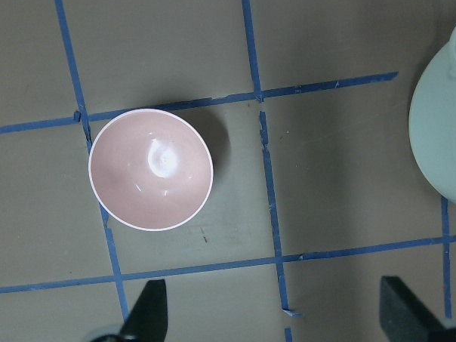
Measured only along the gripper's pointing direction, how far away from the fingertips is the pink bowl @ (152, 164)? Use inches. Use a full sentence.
Looking down the gripper's axis, the fingertips are behind the pink bowl @ (152, 164) by 12.6 in.

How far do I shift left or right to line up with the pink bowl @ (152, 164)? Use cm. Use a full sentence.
Relative to the jaws, the side-to-side position of the pink bowl @ (152, 164) is 13.7 cm left.

